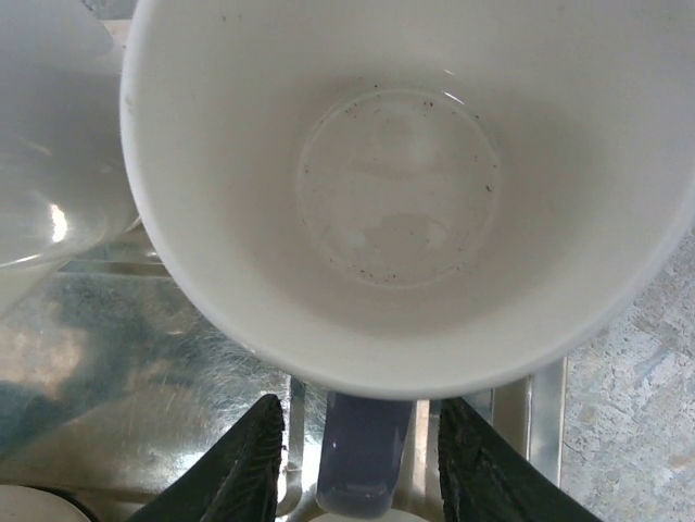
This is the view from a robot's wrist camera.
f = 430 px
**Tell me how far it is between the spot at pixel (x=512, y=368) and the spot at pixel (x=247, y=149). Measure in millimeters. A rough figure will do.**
71 millimetres.

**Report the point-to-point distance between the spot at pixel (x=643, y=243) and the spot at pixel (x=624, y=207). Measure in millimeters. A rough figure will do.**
9 millimetres.

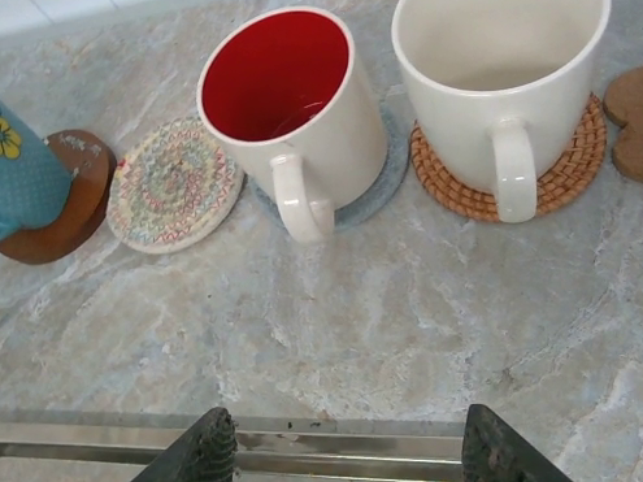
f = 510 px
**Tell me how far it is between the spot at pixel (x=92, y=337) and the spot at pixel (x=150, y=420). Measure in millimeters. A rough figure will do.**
74 millimetres.

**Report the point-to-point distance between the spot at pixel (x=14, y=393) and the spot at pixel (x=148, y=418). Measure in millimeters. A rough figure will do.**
107 millimetres.

